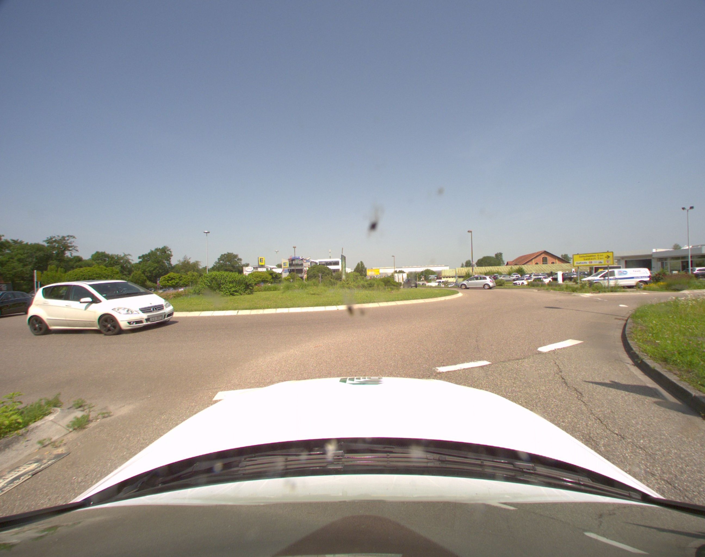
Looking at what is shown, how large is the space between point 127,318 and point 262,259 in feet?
207

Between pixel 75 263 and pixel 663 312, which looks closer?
pixel 663 312

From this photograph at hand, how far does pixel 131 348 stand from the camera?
604 centimetres

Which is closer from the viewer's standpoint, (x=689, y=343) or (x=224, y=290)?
(x=689, y=343)

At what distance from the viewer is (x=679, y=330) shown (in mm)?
6123

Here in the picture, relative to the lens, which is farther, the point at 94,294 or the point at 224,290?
the point at 224,290

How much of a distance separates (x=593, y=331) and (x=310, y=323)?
771 centimetres

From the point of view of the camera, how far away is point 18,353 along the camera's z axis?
591 cm

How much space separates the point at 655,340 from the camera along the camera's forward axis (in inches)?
181

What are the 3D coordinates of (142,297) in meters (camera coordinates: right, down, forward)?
(-7.09, 0.67, 8.71)

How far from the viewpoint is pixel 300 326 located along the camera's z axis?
25.9ft

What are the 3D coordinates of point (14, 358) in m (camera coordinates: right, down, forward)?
(-7.22, 1.69, 5.55)

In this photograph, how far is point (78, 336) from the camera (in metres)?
7.57

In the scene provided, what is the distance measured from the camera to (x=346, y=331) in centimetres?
715

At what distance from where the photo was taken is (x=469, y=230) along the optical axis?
37.9 meters

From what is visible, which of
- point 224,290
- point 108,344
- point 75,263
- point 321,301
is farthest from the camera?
point 75,263

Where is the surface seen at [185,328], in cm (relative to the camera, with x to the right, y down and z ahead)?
(-525, 155, 803)

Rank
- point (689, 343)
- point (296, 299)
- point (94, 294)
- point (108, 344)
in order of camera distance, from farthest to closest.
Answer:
point (296, 299), point (94, 294), point (108, 344), point (689, 343)

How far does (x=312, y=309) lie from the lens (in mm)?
11248

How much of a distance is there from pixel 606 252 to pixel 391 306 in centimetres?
1908

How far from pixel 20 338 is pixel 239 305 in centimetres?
624

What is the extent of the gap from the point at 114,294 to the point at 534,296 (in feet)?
70.8

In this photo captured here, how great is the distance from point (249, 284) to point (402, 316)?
1408cm
